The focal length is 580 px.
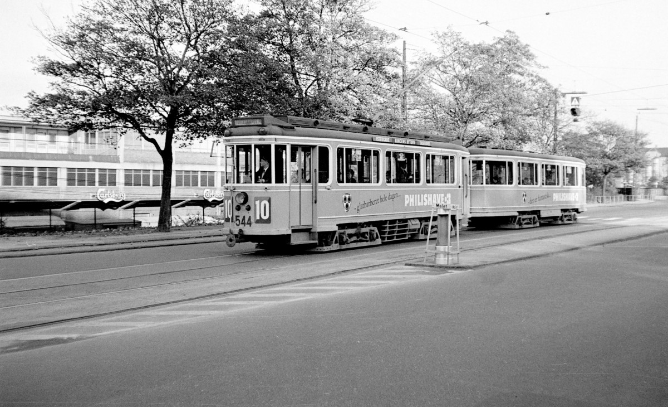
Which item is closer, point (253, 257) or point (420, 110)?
point (253, 257)

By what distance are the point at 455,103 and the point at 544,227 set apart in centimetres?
1222

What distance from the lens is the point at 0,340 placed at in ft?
23.1

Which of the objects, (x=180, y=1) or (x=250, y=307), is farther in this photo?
(x=180, y=1)

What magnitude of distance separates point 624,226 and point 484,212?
6512 millimetres

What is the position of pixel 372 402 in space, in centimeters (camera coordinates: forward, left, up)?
(477, -31, -163)

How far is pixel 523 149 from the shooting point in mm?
41406

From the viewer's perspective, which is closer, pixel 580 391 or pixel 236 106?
pixel 580 391

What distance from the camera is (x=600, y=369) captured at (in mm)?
5730

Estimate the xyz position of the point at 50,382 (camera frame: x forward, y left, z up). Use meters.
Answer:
(5.36, 2.60, -1.64)

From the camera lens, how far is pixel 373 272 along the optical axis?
1195cm

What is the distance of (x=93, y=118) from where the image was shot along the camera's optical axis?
866 inches

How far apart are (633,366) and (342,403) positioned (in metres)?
3.12

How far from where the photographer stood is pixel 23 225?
2823 cm

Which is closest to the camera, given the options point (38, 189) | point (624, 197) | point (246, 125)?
point (246, 125)

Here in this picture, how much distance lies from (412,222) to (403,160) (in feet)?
7.08

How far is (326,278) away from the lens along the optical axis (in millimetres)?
11438

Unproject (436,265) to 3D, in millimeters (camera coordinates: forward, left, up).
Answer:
(12398, -2182, -1318)

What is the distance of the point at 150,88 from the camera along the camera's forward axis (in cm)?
2133

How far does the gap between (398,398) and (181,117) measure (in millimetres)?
19647

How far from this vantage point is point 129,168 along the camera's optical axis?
5756 centimetres

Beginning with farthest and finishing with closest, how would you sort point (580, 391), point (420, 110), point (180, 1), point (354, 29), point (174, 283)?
point (420, 110) → point (354, 29) → point (180, 1) → point (174, 283) → point (580, 391)

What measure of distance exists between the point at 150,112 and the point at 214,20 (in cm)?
430
